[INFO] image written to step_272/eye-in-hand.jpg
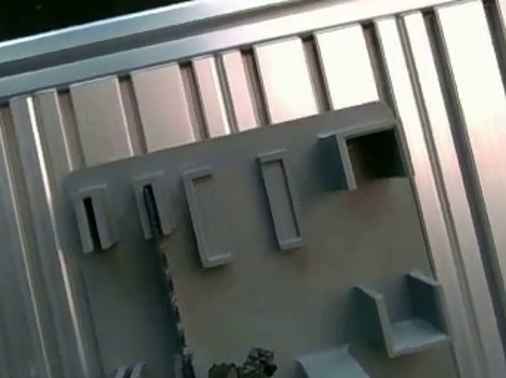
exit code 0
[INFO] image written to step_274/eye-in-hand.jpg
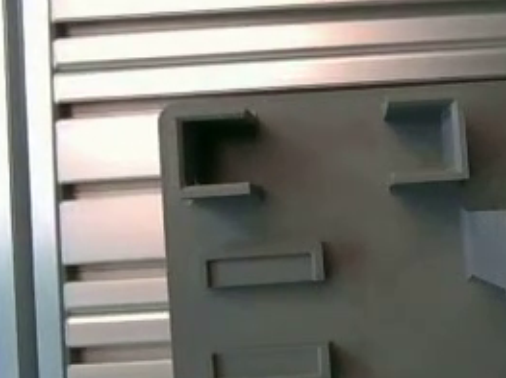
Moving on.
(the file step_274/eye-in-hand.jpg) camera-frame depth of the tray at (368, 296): 35.7 cm
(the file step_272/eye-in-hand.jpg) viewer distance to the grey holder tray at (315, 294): 36.7 cm
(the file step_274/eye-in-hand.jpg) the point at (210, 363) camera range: 35.4 cm
